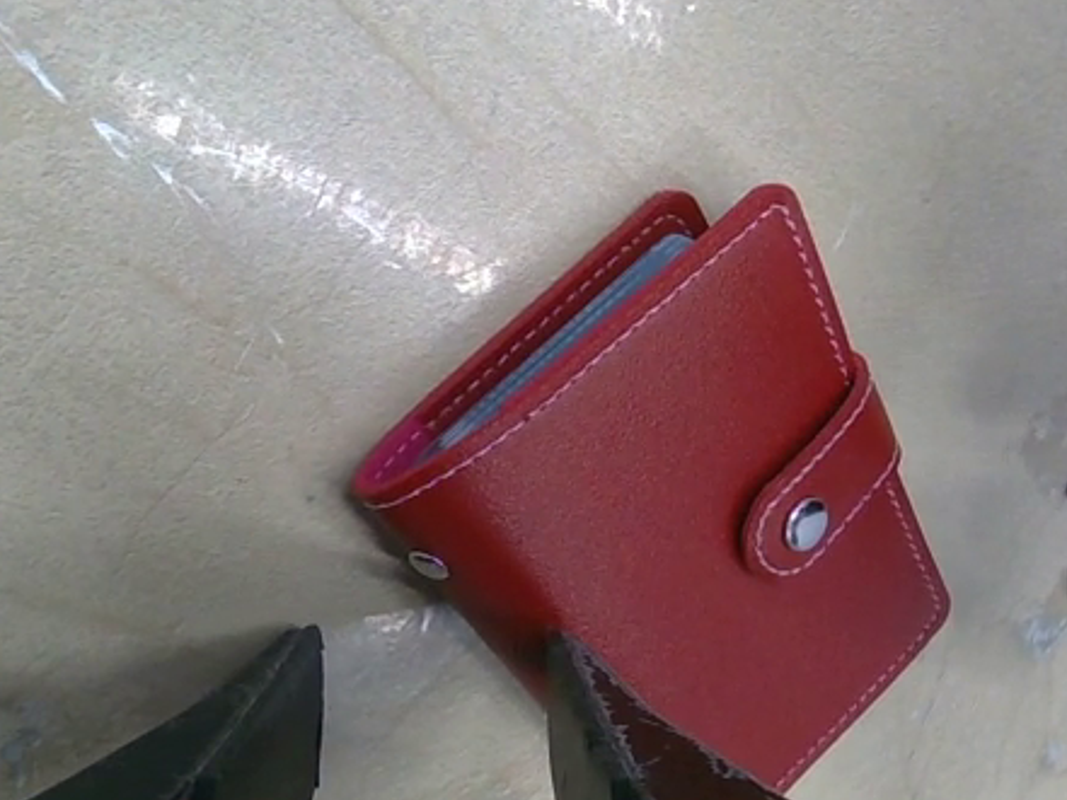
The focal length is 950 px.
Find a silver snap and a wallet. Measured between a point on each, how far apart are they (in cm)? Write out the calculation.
Silver snap: pixel (809, 518), depth ≈ 15.7 cm
Wallet: pixel (652, 477), depth ≈ 14.5 cm
Difference across the image ≈ 2.9 cm
Depth difference = 15.7 − 14.5 = 1.2 cm
Straight-line distance = √(difference across the image² + depth difference²) = √(2.9² + 1.2²) = 3.1 cm
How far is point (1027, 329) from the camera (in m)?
0.205
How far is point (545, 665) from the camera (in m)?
0.144
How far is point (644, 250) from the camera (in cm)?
15.1
